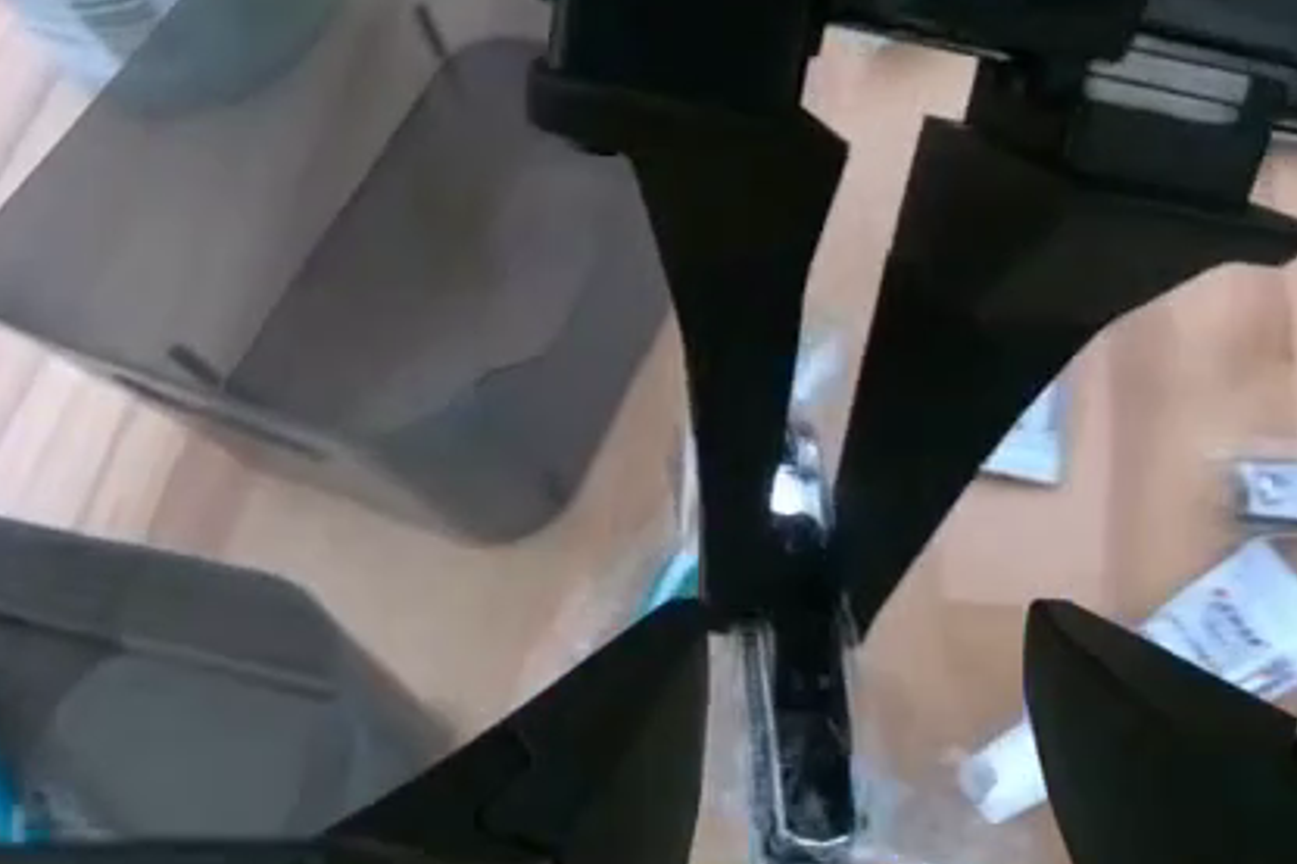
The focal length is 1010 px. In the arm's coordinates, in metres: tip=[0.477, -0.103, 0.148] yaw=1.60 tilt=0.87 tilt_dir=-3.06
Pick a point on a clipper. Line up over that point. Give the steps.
Clipper: at (799, 656)
Going straight down, the gripper lands at: (874, 700)
Error right in the picture ≈ -0.010 m
Error up in the picture ≈ 0.006 m
Picture right, in the arm's axes = (cos(yaw), sin(yaw)) = (cos(1.60), sin(1.60)) = (-0.029, 1.000)
Picture up, in the arm's axes = (-sin(yaw), cos(yaw)) = (-1.000, -0.029)
Move = error right * picture right + error up * picture up = -0.010 * (-0.029, 1.000) + 0.006 * (-1.000, -0.029) = (-0.006, -0.010) m
Goal = tip + move = (0.477, -0.103) + (-0.006, -0.010) = (0.471, -0.113) m
Distance to move = sqrt((-0.006)^2 + (-0.010)^2) = 0.012 m
Already lined up (within 0.02 m)? 0.012 < 0.02, so yes
